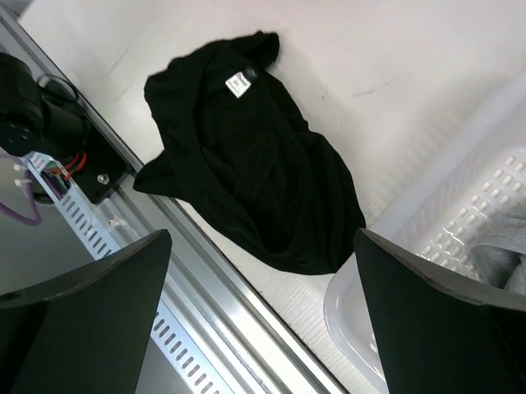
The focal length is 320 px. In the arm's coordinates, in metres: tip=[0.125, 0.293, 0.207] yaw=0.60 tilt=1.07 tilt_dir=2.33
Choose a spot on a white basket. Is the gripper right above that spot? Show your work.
White basket: pixel (475, 180)
Where the gripper would land: (305, 247)
Error right in the picture ≈ 0.152 m
Error up in the picture ≈ 0.061 m
Picture right, in the arm's axes = (cos(yaw), sin(yaw)) = (cos(0.60), sin(0.60)) = (0.825, 0.565)
Picture up, in the arm's axes = (-sin(yaw), cos(yaw)) = (-0.565, 0.825)
Move = error right × picture right + error up × picture up = 0.152 × (0.825, 0.565) + 0.061 × (-0.565, 0.825) = (0.091, 0.136) m
New position = tip + move = (0.125, 0.293) + (0.091, 0.136) = (0.216, 0.429) m
Length of the move = √(0.091² + 0.136²) = 0.164 m
Lined up (within 0.02 m)? 0.164 ≥ 0.02, so no
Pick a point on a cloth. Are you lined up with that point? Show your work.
Cloth: pixel (264, 178)
Where the gripper would land: (305, 247)
Error right in the picture ≈ -0.037 m
Error up in the picture ≈ 0.063 m
Picture right, in the arm's axes = (cos(yaw), sin(yaw)) = (cos(0.60), sin(0.60)) = (0.825, 0.565)
Picture up, in the arm's axes = (-sin(yaw), cos(yaw)) = (-0.565, 0.825)
Move = error right × picture right + error up × picture up = -0.037 × (0.825, 0.565) + 0.063 × (-0.565, 0.825) = (-0.066, 0.031) m
New position = tip + move = (0.125, 0.293) + (-0.066, 0.031) = (0.059, 0.324) m
Length of the move = √((-0.066)² + 0.031²) = 0.073 m
Lined up (within 0.02 m)? 0.073 ≥ 0.02, so no
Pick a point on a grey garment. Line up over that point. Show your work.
Grey garment: pixel (499, 249)
Where the gripper would land: (305, 247)
Error right in the picture ≈ 0.159 m
Error up in the picture ≈ -0.003 m
Picture right, in the arm's axes = (cos(yaw), sin(yaw)) = (cos(0.60), sin(0.60)) = (0.825, 0.565)
Picture up, in the arm's axes = (-sin(yaw), cos(yaw)) = (-0.565, 0.825)
Move = error right × picture right + error up × picture up = 0.159 × (0.825, 0.565) + (-0.003) × (-0.565, 0.825) = (0.133, 0.087) m
New position = tip + move = (0.125, 0.293) + (0.133, 0.087) = (0.258, 0.380) m
Length of the move = √(0.133² + 0.087²) = 0.159 m
Lined up already (within 0.02 m)? 0.159 ≥ 0.02, so no
